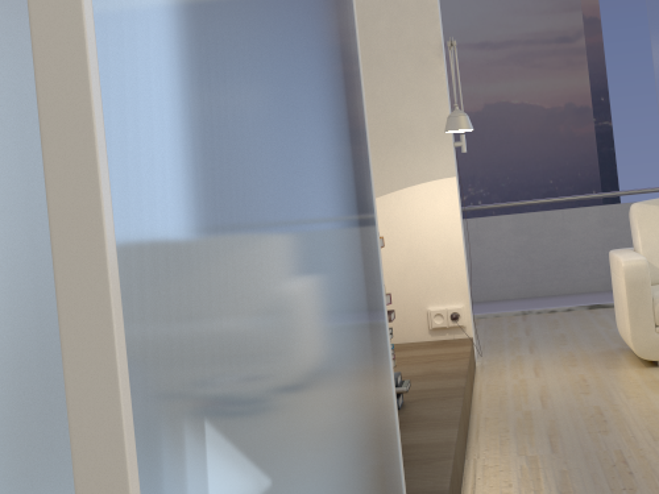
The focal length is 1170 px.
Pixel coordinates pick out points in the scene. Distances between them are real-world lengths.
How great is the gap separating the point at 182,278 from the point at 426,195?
19.3 ft

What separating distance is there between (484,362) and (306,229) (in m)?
5.46

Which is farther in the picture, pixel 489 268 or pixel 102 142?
pixel 489 268

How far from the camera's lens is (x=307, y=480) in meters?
1.33

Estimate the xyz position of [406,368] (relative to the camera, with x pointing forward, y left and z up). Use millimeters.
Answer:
(5755, -376, -590)

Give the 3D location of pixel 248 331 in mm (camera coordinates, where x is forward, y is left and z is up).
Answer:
(1103, 76, -79)

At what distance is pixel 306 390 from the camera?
138cm

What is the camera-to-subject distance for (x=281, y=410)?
1222 millimetres

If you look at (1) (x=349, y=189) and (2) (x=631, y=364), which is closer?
(1) (x=349, y=189)

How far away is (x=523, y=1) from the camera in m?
15.4

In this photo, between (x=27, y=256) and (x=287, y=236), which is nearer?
(x=27, y=256)

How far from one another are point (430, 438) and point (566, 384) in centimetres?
199

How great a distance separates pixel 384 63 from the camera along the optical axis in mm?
6737

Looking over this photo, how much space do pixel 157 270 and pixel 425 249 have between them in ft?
19.5

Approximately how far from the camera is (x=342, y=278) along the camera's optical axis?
5.82 ft

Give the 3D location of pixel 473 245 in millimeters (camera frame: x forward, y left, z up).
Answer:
(10391, -1276, 15)

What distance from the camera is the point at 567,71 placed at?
1581 centimetres

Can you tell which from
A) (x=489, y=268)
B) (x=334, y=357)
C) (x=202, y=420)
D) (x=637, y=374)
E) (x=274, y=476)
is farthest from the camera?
(x=489, y=268)

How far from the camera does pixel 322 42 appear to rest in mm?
1815

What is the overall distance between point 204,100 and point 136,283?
28 cm

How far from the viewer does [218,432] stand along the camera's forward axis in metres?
0.96

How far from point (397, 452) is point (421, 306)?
14.7 feet

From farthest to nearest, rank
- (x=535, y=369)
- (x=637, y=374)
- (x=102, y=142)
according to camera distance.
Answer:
(x=535, y=369), (x=637, y=374), (x=102, y=142)
